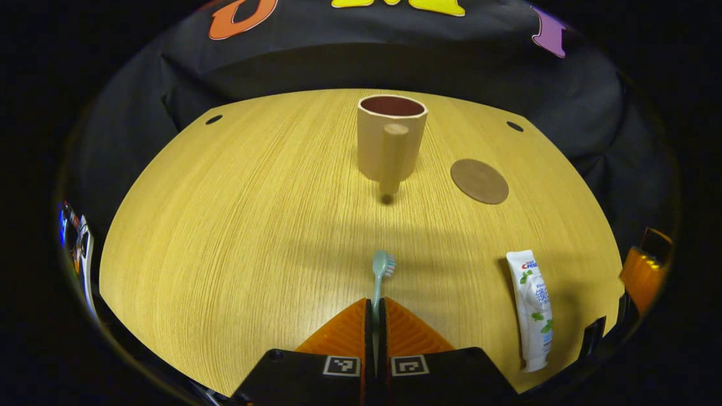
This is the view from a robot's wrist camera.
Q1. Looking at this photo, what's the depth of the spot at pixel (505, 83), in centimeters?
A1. 38.3 cm

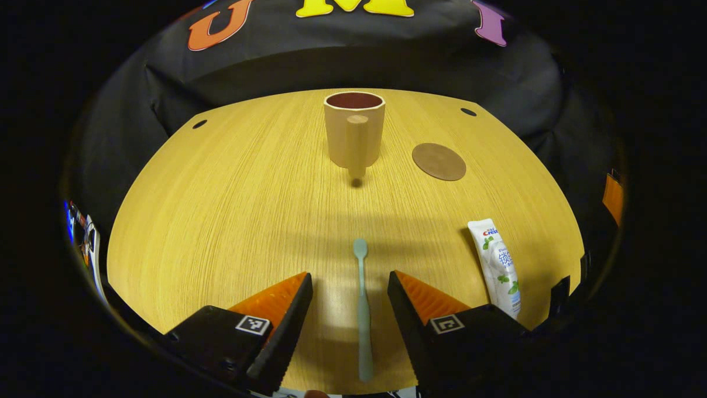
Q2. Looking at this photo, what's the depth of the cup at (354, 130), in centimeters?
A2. 15.4 cm

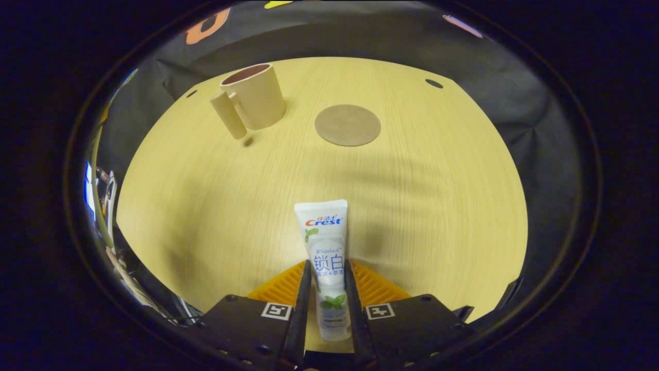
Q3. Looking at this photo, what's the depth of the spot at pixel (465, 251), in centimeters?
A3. 17.8 cm

